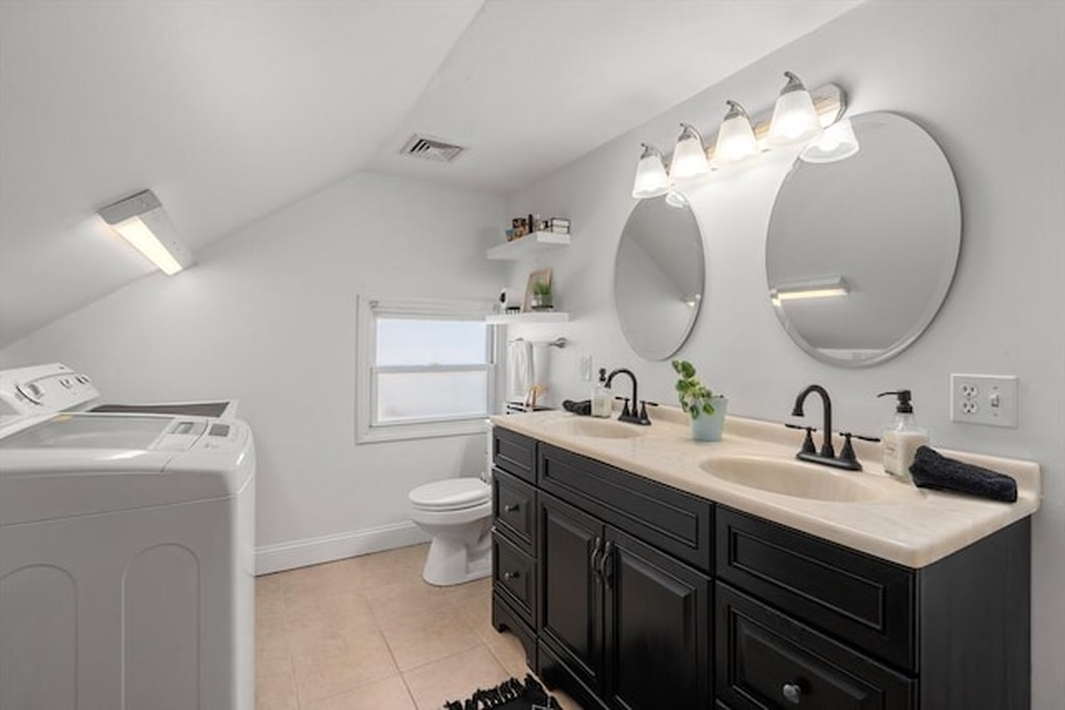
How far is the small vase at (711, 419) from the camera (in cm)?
177.7
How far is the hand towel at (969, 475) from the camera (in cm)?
113.3
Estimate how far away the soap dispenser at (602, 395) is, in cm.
233.3
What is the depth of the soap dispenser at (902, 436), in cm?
128.6
